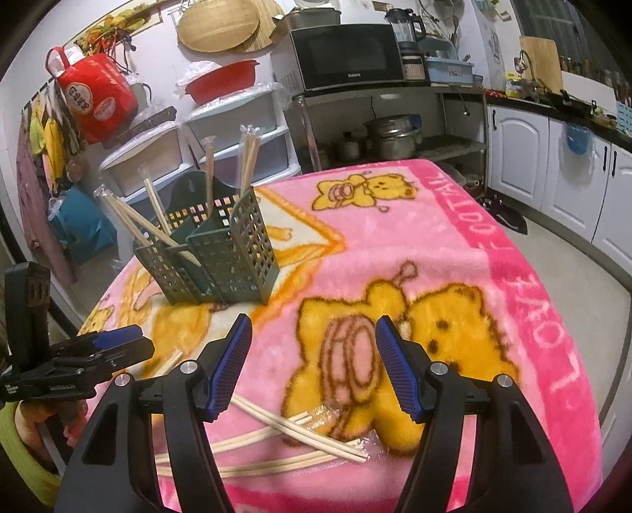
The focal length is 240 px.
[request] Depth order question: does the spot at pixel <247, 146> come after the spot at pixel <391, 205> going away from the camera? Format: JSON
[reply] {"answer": false}
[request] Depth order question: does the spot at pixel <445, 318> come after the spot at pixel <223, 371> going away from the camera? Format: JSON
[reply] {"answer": true}
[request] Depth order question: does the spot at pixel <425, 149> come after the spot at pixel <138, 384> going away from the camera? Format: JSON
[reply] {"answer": true}
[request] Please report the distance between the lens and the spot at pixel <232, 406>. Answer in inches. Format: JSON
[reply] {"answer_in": 7.2}
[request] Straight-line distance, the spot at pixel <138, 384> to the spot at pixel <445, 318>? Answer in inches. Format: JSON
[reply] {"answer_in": 9.5}
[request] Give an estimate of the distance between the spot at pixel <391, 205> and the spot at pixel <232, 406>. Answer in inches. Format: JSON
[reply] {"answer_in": 14.9}
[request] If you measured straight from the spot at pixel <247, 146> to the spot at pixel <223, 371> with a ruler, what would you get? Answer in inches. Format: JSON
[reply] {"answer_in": 9.4}
